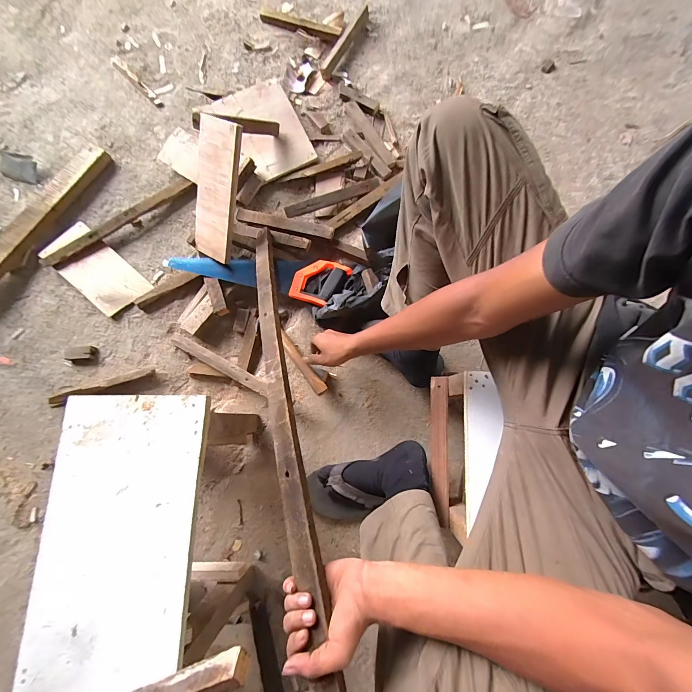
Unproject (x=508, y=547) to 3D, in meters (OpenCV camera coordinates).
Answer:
(0.194, 0.241, 0.377)

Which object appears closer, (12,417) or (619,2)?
(12,417)

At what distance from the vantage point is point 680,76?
36.57 inches

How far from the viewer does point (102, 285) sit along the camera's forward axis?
0.803 m

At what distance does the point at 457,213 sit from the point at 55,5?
1.537m

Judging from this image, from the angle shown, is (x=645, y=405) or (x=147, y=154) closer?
(x=645, y=405)

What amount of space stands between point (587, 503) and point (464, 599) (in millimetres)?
182

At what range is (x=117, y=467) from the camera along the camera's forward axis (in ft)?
1.552

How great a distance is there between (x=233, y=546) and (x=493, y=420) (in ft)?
1.970

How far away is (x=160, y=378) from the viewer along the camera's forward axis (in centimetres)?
76.7

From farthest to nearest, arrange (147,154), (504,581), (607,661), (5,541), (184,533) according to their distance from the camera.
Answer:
(147,154) → (5,541) → (184,533) → (504,581) → (607,661)

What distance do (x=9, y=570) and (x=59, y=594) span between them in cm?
37.4

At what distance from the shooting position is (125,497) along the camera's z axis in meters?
0.464

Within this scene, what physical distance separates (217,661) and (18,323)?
3.000ft

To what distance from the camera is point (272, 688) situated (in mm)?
544

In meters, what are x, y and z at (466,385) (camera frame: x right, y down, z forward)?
(0.208, 0.068, 0.544)

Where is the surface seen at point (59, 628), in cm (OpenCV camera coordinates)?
(-39.2, 38.6, 43.1)

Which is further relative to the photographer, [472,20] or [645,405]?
[472,20]

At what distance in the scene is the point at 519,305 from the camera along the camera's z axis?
1.072 ft

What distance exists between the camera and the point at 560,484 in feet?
1.262

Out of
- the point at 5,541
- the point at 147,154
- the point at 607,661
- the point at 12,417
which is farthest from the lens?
the point at 147,154

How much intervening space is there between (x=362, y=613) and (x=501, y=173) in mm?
531

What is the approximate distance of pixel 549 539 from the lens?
36.9 centimetres
